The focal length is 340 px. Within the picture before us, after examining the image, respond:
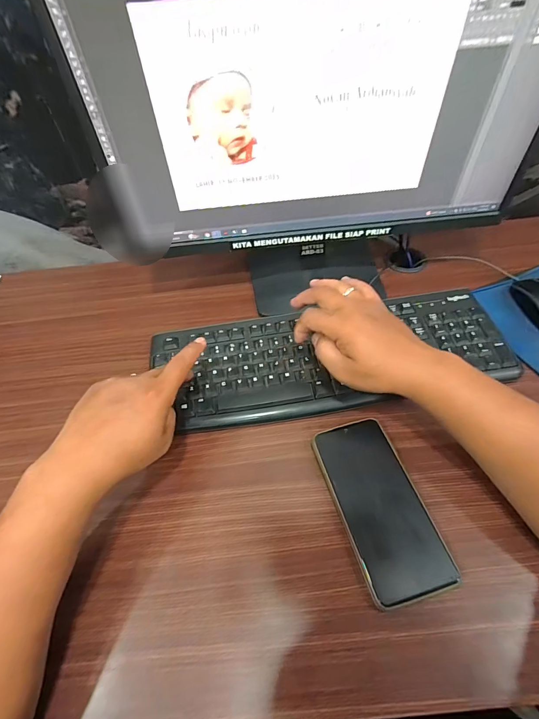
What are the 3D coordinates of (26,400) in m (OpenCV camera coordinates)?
(-0.310, 0.055, 0.426)

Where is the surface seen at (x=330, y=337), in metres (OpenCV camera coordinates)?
(0.060, -0.019, 0.337)

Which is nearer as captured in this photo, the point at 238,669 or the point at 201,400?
the point at 238,669

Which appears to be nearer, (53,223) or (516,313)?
(516,313)

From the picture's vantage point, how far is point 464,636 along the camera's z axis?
25.6 centimetres

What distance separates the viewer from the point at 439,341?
42.2cm

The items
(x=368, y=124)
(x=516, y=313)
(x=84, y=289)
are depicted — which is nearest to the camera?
(x=368, y=124)

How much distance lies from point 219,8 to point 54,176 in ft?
1.135

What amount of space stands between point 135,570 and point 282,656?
0.148 metres

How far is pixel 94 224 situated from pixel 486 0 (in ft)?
1.796

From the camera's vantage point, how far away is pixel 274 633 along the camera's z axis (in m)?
0.262

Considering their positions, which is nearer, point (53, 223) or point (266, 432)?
point (266, 432)

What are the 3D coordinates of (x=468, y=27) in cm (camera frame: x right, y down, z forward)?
(18.1, -29.9, 33.0)

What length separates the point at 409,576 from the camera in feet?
0.912

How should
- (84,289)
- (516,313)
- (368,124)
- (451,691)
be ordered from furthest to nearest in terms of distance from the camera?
(84,289) > (516,313) > (368,124) > (451,691)

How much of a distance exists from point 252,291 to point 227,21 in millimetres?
290

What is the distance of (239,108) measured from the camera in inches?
14.14

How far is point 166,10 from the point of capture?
304 mm

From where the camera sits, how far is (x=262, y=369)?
0.411 m

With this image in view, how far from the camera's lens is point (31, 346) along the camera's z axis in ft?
1.563

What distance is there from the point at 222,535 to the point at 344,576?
0.116m

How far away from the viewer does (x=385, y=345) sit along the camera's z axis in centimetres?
31.0

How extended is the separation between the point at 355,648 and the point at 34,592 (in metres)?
0.242
